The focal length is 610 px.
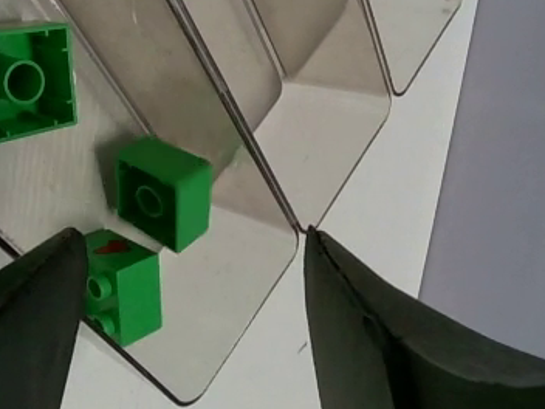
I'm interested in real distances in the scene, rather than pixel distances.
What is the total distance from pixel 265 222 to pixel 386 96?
0.080m

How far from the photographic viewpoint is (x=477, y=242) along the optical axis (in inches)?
19.35

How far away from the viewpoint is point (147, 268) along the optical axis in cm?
21.6

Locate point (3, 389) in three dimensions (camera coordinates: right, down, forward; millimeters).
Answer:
(-41, 29, 91)

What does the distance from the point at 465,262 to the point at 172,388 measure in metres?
0.341

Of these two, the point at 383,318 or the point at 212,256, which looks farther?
the point at 212,256

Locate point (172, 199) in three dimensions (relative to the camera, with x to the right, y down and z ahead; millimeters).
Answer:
(-35, -2, 207)

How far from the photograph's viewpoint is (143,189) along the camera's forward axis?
0.216 m

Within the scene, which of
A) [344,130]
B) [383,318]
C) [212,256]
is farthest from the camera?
[344,130]

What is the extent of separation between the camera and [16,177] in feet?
0.653

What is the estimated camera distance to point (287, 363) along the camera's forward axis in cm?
38.1

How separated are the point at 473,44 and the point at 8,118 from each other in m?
0.396

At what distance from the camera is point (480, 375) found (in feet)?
0.219

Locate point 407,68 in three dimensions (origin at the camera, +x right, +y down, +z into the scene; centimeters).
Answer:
(6.2, -6.2, 28.1)

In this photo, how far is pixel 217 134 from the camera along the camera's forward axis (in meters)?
0.210

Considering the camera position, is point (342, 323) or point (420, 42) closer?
point (342, 323)

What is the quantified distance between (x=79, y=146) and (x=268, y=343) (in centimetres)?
18.6

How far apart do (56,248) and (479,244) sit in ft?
1.386

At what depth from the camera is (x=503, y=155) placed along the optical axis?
474mm

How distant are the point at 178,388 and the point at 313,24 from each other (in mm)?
158

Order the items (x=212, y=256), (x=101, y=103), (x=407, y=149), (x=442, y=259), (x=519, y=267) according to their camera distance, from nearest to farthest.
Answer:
(x=101, y=103) < (x=212, y=256) < (x=407, y=149) < (x=519, y=267) < (x=442, y=259)

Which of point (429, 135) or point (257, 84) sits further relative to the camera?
point (429, 135)

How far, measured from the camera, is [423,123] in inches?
17.73
